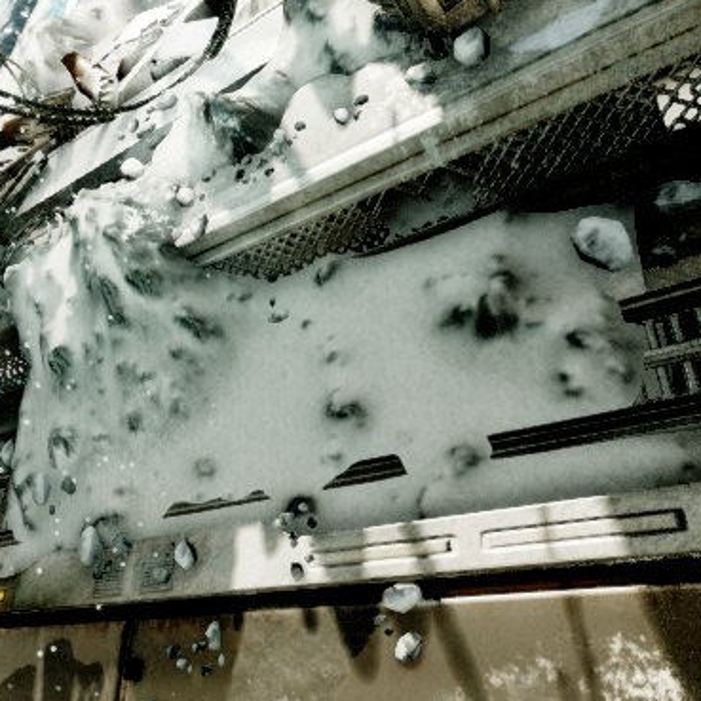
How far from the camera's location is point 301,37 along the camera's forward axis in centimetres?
374

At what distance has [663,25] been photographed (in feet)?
8.69

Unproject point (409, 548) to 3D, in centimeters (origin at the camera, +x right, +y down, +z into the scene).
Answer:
(23, 80, 241)

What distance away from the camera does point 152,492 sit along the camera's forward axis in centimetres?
321

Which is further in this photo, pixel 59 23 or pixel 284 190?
pixel 59 23

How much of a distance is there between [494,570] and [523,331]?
97 cm

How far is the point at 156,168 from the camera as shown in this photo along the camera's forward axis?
389 cm

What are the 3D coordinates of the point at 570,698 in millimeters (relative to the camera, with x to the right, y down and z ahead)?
(715, 1143, 1952)

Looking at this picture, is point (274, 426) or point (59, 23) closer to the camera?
point (274, 426)

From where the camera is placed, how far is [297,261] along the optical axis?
339cm

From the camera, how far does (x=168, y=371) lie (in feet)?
11.1

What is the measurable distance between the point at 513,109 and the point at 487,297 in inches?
32.5

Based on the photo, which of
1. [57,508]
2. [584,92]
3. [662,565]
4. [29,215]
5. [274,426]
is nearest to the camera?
[662,565]

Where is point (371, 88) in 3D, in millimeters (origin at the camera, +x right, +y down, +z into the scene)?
(78, -1295, 3322)

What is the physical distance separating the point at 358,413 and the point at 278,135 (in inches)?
64.6

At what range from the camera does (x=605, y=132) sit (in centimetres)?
280

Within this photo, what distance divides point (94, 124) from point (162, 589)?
3681 mm

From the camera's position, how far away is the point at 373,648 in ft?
7.55

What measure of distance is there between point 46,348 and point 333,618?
254cm

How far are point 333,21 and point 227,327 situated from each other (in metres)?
1.77

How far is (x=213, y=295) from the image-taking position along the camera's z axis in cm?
344

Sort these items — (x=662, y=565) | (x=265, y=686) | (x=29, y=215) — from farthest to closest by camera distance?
(x=29, y=215) > (x=265, y=686) > (x=662, y=565)

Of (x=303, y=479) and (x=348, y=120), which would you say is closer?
(x=303, y=479)
